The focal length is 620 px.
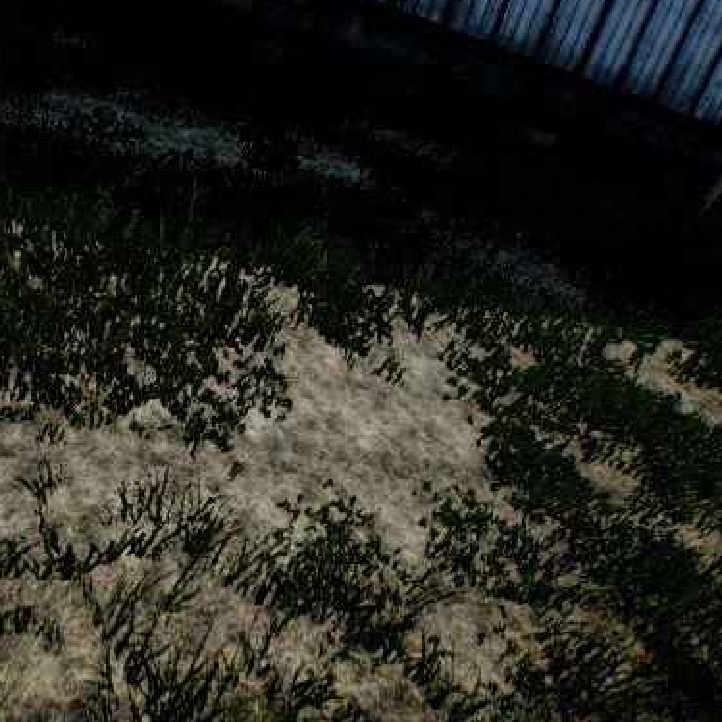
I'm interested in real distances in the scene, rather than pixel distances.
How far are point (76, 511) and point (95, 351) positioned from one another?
138 centimetres

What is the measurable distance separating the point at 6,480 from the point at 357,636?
2.32m

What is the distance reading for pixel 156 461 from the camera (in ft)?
14.0

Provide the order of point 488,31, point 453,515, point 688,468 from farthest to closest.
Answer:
point 488,31
point 688,468
point 453,515

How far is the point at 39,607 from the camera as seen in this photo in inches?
128

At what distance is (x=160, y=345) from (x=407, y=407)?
2365mm

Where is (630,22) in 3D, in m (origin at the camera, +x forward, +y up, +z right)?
(16.58, 9.08, 7.05)

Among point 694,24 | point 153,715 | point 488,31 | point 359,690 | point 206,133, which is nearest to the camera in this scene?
point 153,715

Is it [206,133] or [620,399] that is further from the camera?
[206,133]

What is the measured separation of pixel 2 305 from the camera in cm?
429

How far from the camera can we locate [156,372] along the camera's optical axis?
467 cm

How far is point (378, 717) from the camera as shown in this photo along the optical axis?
3741 millimetres

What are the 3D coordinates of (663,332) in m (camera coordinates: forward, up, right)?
(10.01, 0.52, 4.39)

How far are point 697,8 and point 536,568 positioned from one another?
18.2 meters

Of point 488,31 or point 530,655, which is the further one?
point 488,31

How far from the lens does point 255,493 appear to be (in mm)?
4453

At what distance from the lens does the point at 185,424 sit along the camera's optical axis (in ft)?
15.2

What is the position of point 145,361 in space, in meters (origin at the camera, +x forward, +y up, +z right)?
(4.91, 0.01, -1.79)

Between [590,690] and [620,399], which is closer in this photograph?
[590,690]

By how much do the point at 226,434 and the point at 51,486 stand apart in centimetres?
129

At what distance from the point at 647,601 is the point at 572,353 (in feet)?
12.8

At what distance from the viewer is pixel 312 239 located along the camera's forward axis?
7.40 m

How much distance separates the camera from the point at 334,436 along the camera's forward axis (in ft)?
17.3
